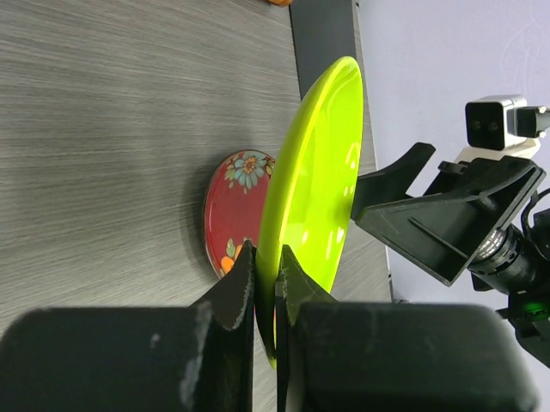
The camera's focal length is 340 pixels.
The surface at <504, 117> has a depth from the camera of 27 centimetres.
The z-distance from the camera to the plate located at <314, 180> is 20 centimetres.
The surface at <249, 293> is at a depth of 9 centimetres.
